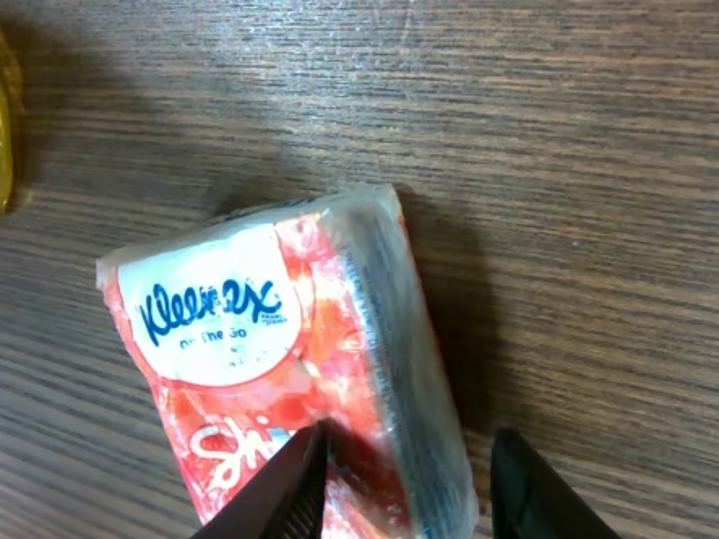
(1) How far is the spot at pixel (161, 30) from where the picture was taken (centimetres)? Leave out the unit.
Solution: 10.9
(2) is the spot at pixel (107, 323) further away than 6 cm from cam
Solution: Yes.
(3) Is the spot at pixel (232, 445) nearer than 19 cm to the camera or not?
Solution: Yes.
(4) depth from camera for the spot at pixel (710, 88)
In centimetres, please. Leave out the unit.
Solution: 6.9
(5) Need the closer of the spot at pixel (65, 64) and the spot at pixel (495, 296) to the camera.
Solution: spot at pixel (495, 296)
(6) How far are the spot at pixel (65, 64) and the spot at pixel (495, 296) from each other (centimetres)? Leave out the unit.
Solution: 10.9
